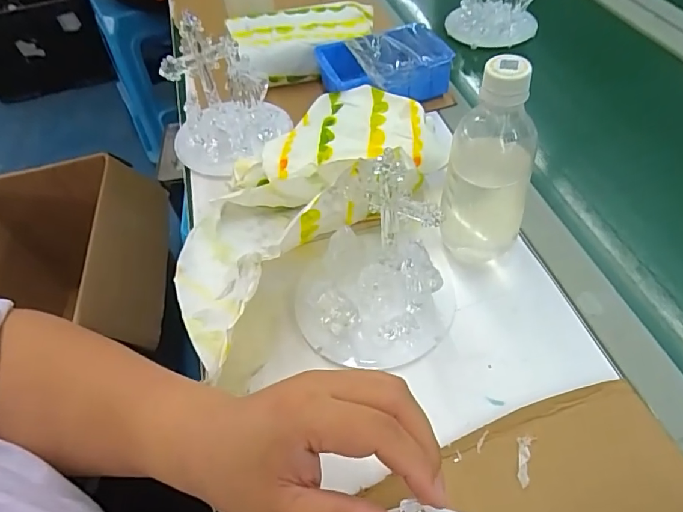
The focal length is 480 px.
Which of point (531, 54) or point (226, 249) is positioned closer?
point (226, 249)

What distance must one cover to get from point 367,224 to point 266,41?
0.964 ft

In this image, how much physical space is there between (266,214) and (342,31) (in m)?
0.279

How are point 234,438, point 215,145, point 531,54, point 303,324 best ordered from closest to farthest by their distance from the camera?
1. point 234,438
2. point 303,324
3. point 215,145
4. point 531,54

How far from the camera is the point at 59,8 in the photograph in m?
2.166

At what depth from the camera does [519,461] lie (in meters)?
0.304

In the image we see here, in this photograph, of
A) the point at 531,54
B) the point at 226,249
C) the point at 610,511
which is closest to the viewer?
the point at 610,511

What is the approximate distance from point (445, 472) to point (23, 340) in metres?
0.282

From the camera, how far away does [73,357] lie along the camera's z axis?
1.028 feet

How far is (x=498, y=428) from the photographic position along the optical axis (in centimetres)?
31.9

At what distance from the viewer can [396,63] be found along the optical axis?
1.749 ft

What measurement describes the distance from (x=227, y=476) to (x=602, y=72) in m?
0.692

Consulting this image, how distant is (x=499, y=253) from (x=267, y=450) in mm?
273

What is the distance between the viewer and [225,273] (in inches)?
16.68

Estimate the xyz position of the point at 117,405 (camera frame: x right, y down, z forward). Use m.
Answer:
(-0.130, 0.087, 0.290)

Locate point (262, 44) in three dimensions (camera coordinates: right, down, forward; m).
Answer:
(-0.096, -0.260, 0.597)

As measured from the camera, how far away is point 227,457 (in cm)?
23.0

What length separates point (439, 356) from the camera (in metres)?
0.363

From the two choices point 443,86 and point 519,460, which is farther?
point 443,86

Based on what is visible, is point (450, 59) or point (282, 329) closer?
point (282, 329)

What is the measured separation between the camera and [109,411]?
29.0cm

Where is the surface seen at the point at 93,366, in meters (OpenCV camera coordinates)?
(-0.153, 0.068, 0.310)

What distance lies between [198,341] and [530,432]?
244mm
